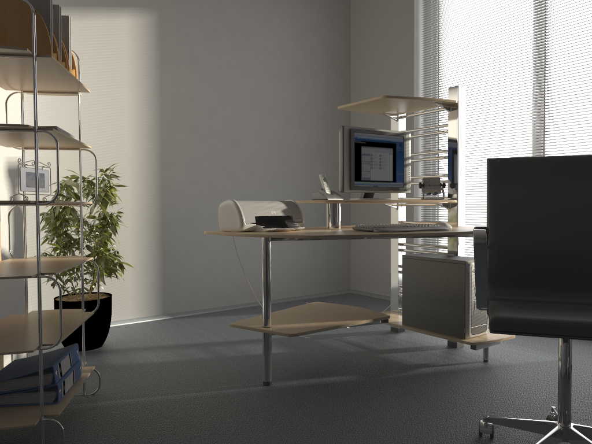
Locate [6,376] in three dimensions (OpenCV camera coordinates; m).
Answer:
(-1.08, 0.58, 1.91)

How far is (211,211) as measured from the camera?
4.16 metres

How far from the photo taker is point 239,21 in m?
4.28

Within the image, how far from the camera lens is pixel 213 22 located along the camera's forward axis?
414 centimetres

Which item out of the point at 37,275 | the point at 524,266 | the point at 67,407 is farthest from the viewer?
the point at 67,407

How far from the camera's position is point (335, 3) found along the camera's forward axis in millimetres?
4890

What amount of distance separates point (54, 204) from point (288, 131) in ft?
8.60

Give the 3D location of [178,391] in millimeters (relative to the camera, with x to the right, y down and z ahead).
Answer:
(-546, 787, 2378)

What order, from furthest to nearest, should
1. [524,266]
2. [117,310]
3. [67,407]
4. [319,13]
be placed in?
[319,13], [117,310], [67,407], [524,266]

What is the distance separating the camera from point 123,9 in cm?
371

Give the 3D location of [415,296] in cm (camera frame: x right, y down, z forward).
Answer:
(70, 44, 302)

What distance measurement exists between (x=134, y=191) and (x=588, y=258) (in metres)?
2.99

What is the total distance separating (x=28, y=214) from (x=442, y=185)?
2.66m

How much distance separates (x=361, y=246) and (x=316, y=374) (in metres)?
2.46

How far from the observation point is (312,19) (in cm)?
473

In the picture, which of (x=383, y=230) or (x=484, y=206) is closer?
(x=383, y=230)

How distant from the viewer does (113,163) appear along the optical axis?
3693mm

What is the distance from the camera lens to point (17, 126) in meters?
1.67

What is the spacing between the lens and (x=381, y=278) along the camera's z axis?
15.6 ft

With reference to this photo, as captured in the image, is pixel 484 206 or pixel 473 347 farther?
pixel 484 206

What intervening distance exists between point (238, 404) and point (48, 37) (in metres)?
1.65

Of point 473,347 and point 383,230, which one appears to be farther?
point 473,347

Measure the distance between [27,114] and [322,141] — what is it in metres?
2.50
